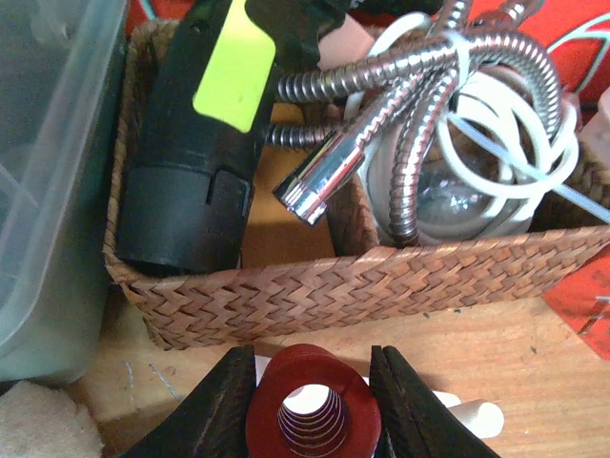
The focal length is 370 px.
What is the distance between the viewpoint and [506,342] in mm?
243

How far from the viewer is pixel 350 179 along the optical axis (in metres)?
0.181

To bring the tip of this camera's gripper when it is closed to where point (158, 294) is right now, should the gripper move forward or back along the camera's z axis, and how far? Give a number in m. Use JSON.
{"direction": "forward", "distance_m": 0.052}

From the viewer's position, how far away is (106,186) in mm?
178

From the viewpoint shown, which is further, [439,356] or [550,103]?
[439,356]

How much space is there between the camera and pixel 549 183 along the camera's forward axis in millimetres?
193

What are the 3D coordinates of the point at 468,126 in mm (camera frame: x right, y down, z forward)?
(86, -58, 202)

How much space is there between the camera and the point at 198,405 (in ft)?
0.206

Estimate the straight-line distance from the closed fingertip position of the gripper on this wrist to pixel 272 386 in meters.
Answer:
0.016

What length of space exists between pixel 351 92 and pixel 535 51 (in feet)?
0.290

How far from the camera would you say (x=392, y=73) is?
161 mm

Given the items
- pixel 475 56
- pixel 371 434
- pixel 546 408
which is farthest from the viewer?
pixel 546 408

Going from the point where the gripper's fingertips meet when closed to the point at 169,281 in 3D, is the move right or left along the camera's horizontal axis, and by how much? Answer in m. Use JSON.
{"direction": "left", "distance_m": 0.054}

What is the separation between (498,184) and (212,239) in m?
0.151

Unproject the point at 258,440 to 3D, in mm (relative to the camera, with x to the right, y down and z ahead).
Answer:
(-11, 45, 80)

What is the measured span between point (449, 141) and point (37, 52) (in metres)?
0.192

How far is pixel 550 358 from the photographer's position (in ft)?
0.795

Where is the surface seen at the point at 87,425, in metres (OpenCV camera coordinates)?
(-0.098, 0.084, 0.161)

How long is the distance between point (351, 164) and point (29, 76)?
120mm

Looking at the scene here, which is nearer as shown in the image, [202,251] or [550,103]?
[202,251]

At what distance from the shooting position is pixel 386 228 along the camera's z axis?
0.607 feet

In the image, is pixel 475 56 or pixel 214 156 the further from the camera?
pixel 475 56

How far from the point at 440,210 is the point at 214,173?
145 mm

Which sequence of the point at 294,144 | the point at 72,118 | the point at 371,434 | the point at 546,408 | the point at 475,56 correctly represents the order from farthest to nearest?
the point at 546,408
the point at 294,144
the point at 475,56
the point at 72,118
the point at 371,434

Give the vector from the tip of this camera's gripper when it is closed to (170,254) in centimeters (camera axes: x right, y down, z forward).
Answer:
(-5.1, -2.6, 3.8)

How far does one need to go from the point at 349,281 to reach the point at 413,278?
0.036 meters

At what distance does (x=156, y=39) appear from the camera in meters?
0.217
